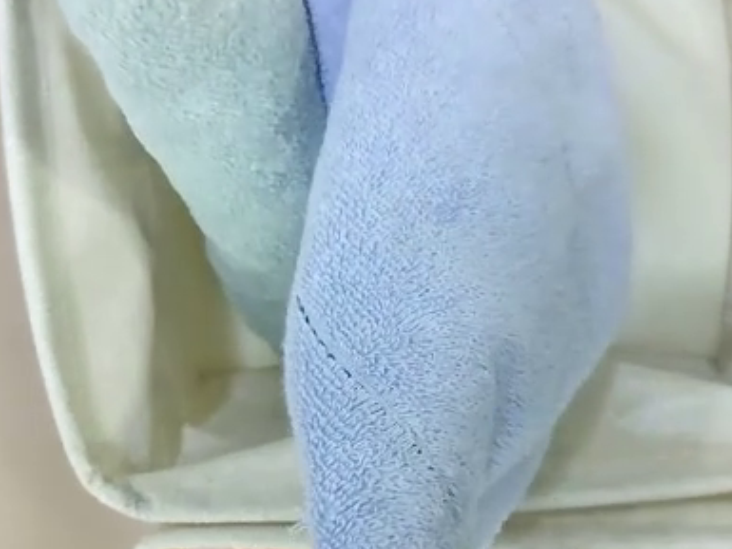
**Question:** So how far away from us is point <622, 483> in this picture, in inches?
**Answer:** 8.0 inches

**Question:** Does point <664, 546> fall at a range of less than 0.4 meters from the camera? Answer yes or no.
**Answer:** yes

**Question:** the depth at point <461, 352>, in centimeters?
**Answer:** 11.6 centimeters

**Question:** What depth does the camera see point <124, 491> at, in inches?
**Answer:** 8.5 inches

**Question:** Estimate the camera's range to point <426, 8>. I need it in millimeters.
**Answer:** 136 millimeters

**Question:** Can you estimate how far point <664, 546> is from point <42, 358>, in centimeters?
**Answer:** 20.7 centimeters

